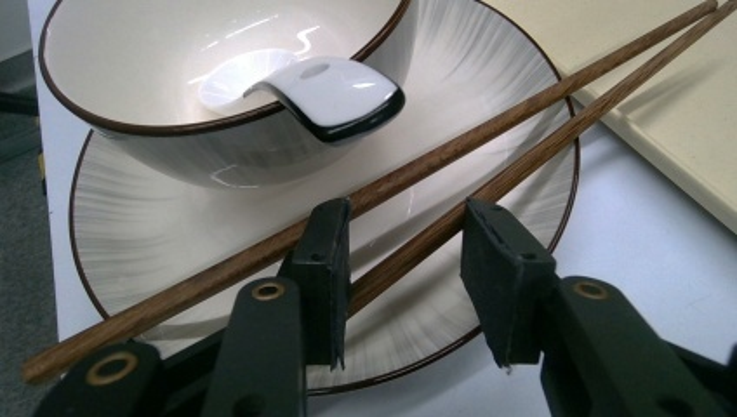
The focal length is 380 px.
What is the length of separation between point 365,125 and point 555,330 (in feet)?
0.159

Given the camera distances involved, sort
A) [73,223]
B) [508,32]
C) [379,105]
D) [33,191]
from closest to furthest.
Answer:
[379,105] < [73,223] < [508,32] < [33,191]

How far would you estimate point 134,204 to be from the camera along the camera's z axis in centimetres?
15.1

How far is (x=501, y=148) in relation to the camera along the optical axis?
0.148 m

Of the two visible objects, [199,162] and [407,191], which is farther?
[407,191]

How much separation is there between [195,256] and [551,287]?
0.413 feet

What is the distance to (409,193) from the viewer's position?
148 millimetres

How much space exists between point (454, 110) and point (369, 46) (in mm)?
80

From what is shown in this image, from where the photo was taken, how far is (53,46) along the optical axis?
0.367ft

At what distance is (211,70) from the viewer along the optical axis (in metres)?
0.152

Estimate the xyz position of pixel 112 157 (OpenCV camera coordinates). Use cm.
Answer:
(-10.4, -2.1, 15.2)

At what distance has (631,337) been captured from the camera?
5.6 centimetres

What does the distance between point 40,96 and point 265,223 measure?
176 millimetres

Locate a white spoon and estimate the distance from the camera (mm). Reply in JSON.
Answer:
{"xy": [325, 92], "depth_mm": 67}

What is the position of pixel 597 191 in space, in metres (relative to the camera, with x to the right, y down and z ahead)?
(0.089, -0.007, 0.146)

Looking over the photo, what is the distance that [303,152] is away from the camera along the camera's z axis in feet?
0.337

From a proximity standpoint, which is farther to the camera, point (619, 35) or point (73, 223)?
point (619, 35)

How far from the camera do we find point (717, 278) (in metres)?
0.126
